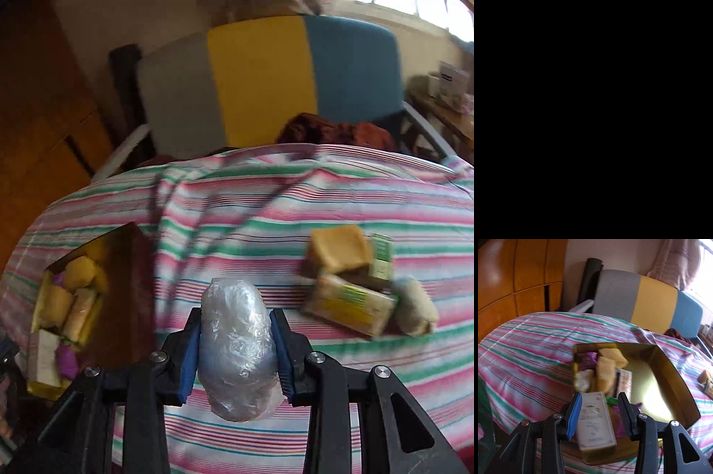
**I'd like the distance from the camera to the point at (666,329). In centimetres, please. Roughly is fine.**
88 centimeters.

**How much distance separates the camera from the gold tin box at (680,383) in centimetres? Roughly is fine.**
23 centimeters.

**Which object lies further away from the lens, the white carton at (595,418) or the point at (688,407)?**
The point at (688,407).

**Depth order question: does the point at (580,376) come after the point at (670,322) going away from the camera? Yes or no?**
No.

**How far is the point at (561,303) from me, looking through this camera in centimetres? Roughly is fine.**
126 centimeters.

